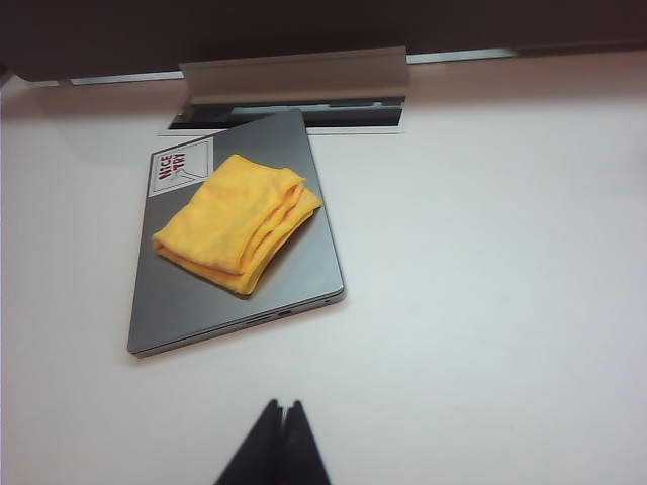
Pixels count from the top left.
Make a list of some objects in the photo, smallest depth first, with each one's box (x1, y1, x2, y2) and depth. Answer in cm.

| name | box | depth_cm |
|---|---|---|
| gray laptop | [127, 110, 345, 357] | 48.4 |
| yellow cloth | [153, 155, 321, 294] | 51.3 |

